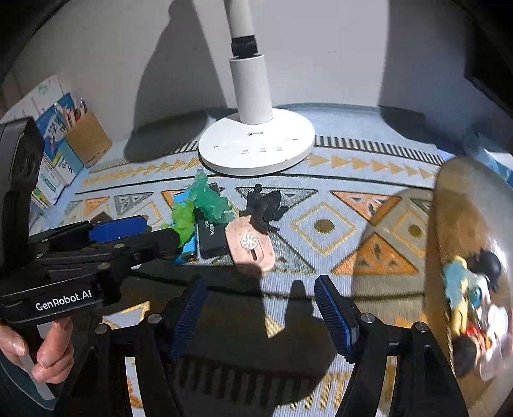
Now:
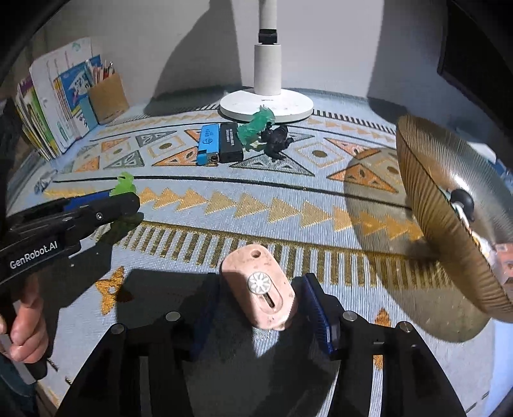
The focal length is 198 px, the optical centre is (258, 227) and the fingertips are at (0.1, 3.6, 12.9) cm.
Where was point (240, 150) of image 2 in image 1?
[222, 245]
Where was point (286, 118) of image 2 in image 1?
[280, 166]
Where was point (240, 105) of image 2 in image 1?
[223, 147]
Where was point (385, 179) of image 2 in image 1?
[404, 253]
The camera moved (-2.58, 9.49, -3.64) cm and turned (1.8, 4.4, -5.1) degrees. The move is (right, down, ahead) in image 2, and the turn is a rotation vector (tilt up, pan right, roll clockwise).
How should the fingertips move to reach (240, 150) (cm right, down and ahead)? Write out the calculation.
Match in image 1: (222, 245)
Lens distortion: small
With the camera's turn undone = (222, 245) rotated by (-1.8, -4.4, 5.1) degrees = (204, 248)
Parallax in y = 248 - 150 = 98 px
Pixels from centre = 248 - 227 = 21 px
Depth = (focal length * move down - pixels from centre * move ahead) / parallax = (198 * 9.49 - 21 * (-3.64)) / 98 = (1879.02 - (-76.44)) / 98 = 1955.46 / 98 = 20.0 cm
Right of the camera ~ -2.0 cm
Down from the camera ~ -8.2 cm
From the fingertips = (right, down, depth) - fingertips = (-2.0, -8.2, 20.0) - (0.1, 3.6, 12.9) = (-2.1, -11.8, 7.1) cm
Between the fingers? no
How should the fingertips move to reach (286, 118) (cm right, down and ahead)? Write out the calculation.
Match in image 1: (280, 166)
Lens distortion: too large to triangulate
Depth ~ 24.7 cm
Right of the camera ~ 3.9 cm
Down from the camera ~ -15.3 cm
From the fingertips = (right, down, depth) - fingertips = (3.9, -15.3, 24.7) - (0.1, 3.6, 12.9) = (3.8, -18.9, 11.8) cm
Between the fingers? no
